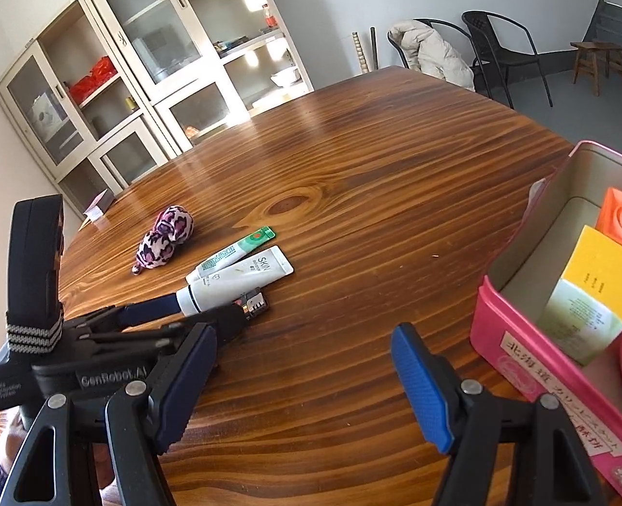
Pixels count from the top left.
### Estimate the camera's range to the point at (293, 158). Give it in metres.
Its depth is about 0.402m.

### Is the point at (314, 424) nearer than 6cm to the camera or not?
No

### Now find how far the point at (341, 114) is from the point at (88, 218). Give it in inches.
Around 30.5in, point to point.

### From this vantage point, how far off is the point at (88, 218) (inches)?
About 28.0in from the camera.

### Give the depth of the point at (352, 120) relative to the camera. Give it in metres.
The depth is 0.428m.

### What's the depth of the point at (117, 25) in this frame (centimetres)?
The point at (117, 25) sits about 92.6cm away.

